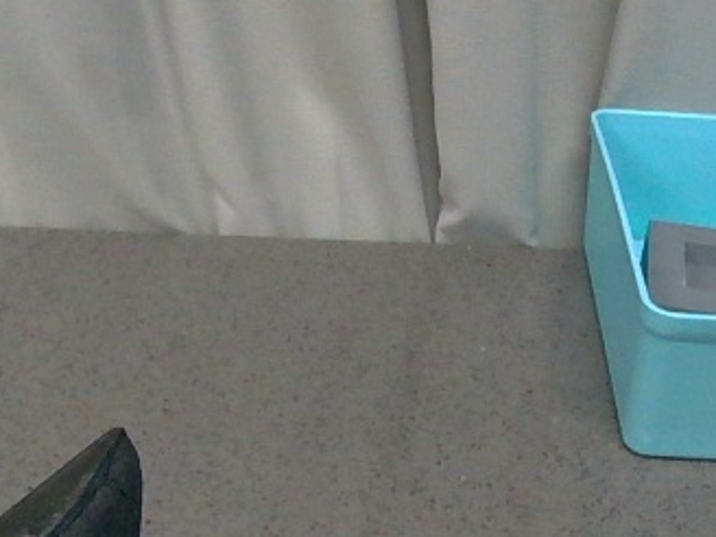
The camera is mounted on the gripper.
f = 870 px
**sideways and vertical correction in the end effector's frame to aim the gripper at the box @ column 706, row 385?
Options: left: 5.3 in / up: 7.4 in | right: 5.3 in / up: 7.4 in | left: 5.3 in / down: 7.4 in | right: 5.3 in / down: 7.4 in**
right: 5.3 in / down: 7.4 in

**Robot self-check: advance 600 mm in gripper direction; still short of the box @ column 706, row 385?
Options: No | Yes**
No

